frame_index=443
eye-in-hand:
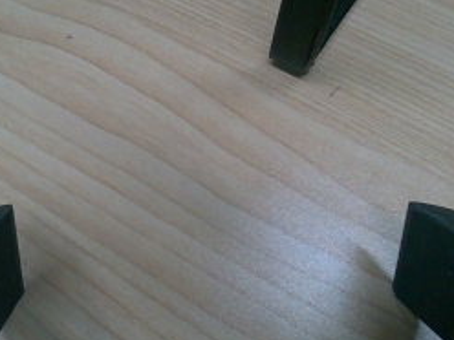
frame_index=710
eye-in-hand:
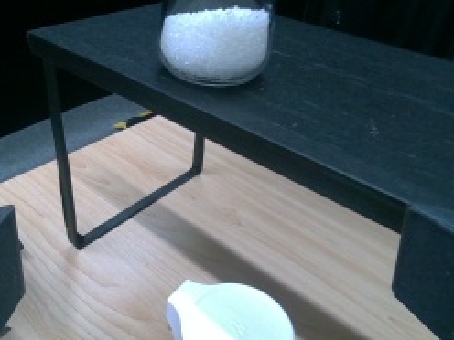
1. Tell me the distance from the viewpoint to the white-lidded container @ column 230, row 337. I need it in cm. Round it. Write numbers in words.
Twenty centimetres.
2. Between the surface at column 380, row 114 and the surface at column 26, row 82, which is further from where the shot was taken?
The surface at column 26, row 82.
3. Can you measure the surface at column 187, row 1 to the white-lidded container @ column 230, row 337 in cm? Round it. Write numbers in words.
Eighteen centimetres.
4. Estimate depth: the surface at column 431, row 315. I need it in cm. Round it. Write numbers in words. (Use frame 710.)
Nine centimetres.
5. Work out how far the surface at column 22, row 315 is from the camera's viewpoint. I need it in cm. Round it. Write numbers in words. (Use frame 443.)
Eleven centimetres.
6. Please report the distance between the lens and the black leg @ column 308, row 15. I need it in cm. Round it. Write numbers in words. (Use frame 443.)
Fourteen centimetres.
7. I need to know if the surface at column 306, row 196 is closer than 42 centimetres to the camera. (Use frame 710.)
No.
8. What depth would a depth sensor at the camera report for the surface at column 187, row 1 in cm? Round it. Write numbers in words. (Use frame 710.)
Twenty-one centimetres.
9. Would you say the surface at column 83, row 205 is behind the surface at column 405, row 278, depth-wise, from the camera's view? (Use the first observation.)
Yes.
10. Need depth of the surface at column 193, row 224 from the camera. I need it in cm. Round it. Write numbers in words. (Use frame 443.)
Thirteen centimetres.
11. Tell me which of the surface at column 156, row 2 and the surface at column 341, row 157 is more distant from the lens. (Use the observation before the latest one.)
The surface at column 156, row 2.
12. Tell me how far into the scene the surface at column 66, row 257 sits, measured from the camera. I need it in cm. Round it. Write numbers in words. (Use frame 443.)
Twelve centimetres.
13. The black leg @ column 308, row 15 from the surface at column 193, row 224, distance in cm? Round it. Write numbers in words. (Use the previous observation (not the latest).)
Eight centimetres.
